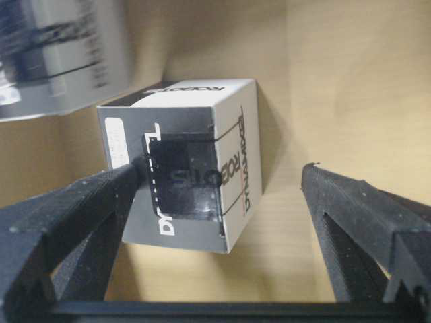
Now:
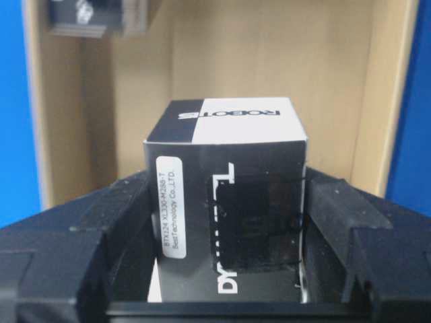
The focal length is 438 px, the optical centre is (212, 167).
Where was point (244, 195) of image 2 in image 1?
moved
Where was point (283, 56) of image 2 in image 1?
[314, 85]
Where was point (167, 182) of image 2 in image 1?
moved
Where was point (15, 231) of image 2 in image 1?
on the gripper
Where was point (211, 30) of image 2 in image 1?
[190, 67]
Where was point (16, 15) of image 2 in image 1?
out of view
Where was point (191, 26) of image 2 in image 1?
[161, 67]
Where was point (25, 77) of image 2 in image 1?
out of view
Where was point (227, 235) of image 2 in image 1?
moved
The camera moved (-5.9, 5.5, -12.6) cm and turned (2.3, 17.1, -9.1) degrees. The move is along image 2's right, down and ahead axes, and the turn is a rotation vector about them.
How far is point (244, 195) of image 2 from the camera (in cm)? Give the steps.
In image 1: it moved, so can't triangulate
Estimated depth ≈ 12.6 cm
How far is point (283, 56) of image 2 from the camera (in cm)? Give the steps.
In image 1: (314, 85)
Lens distortion: small
With the camera's turn undone = (314, 85) rotated by (-2.3, -17.1, 9.1) degrees = (192, 111)
Parallax in x = 192 - 283 = -91 px
Pixels from centre = 192 - 212 = -20 px
Depth = (focal length × move right - pixels from centre × move ahead) / parallax = (438 × (-5.9) - (-20) × (-12.6)) / (-91) = (-2584.2 - 252) / (-91) = -2836.2 / (-91) = 31.2 cm
